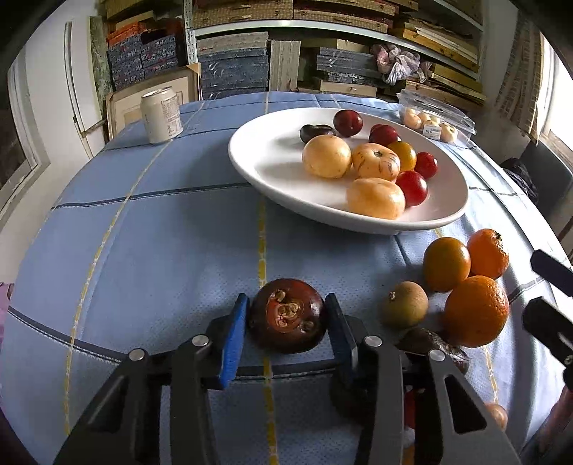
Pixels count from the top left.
what depth is the spot at pixel (282,302) at
Answer:
10.9cm.
From this vantage point, how far off is the spot at pixel (404,152)?
Answer:
18.6cm.
How far is the spot at pixel (347,62) to the spot at pixel (377,254)?
Answer:
128.3cm.
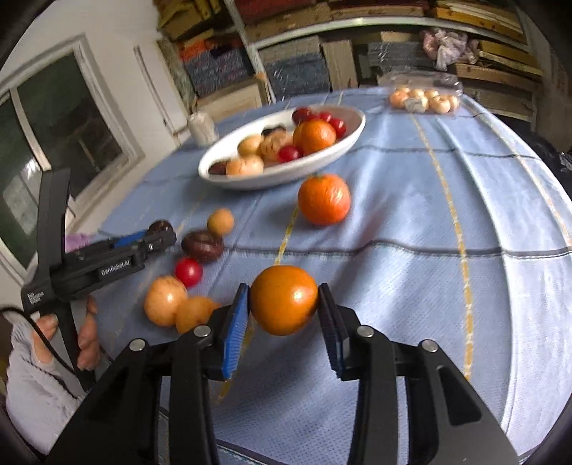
what depth is the spot at pixel (395,291) at
Answer:
12.7cm.
From this vantage point, how far off is the spot at pixel (400,229)?
Answer:
15.8cm.
How far is the spot at pixel (395,291) to the spot at pixel (430,304)?
Answer:
2.7cm.
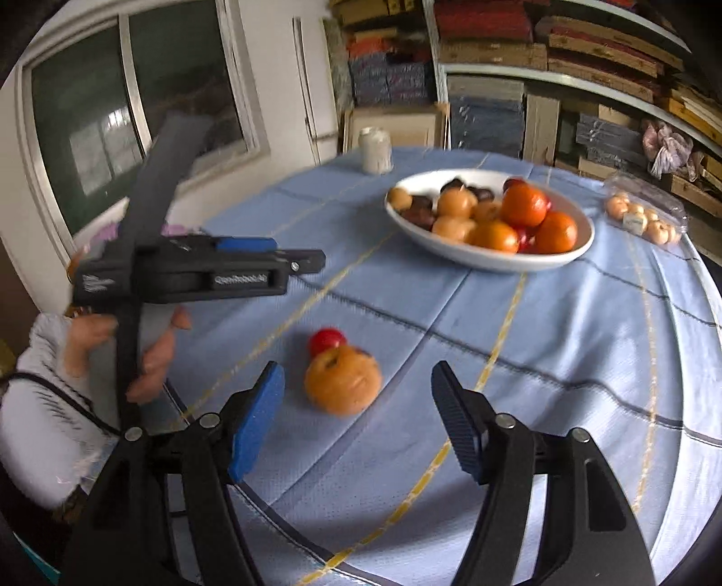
what depth is the spot at pixel (226,123) at
Answer:
111.3cm.
From this vantage point, how far off is the spot at pixel (498,227)?
Answer:
20.9cm.
How far is the spot at pixel (437,74) to the spot at pixel (263,418)?
Answer:
154.9cm.
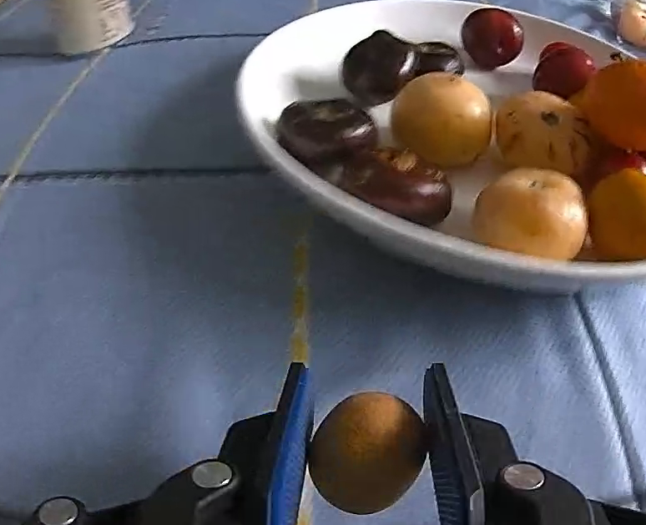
what depth is the spot at pixel (93,304) at
Answer:
18.1cm.
From this vantage point, how far off is the spot at pixel (523,412)?
Answer:
15.2cm.
How far is the spot at pixel (307,32) to the spot at pixel (93,304)?
Answer:
19.2cm.
